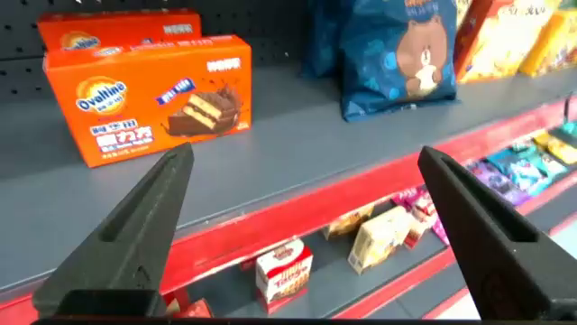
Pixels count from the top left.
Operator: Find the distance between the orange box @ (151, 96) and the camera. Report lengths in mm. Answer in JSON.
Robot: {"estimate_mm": 291}
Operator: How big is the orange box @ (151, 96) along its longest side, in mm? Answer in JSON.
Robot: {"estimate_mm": 179}
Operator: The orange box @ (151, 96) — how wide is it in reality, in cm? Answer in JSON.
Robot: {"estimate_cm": 10.8}
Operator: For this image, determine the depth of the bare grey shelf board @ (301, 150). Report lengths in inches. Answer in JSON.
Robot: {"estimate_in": 13.6}
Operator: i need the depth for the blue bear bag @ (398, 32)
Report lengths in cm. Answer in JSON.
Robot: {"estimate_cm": 38.2}
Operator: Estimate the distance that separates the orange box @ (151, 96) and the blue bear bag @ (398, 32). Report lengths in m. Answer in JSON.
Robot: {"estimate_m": 0.305}
